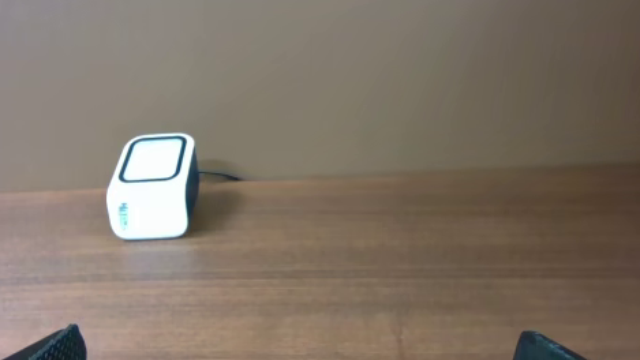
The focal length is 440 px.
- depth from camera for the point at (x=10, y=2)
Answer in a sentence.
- The estimated depth of the point at (x=10, y=2) from the camera is 53.7 centimeters.
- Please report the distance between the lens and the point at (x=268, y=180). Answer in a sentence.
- From the viewpoint of this photo, the point at (x=268, y=180) is 64.9 centimeters away.
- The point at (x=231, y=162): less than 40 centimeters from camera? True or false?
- False
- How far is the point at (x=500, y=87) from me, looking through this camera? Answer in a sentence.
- The camera is separated from the point at (x=500, y=87) by 60.4 centimeters.
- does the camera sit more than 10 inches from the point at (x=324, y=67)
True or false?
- True
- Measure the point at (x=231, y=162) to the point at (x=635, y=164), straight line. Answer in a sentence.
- The distance of the point at (x=231, y=162) from the point at (x=635, y=164) is about 57.6 centimeters.
